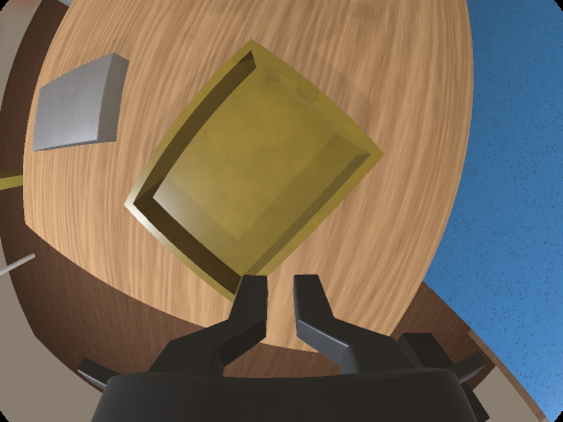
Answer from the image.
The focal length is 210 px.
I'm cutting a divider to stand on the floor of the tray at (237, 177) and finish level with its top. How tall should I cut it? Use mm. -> 28 millimetres
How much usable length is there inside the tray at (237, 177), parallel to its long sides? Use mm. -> 135 millimetres
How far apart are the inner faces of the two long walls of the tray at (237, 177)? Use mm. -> 102 millimetres
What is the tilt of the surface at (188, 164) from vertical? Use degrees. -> 90°
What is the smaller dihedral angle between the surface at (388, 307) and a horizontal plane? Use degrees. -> 0°
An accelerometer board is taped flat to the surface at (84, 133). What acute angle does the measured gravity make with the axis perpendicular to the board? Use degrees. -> 0°
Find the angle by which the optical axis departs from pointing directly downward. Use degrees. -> 12°
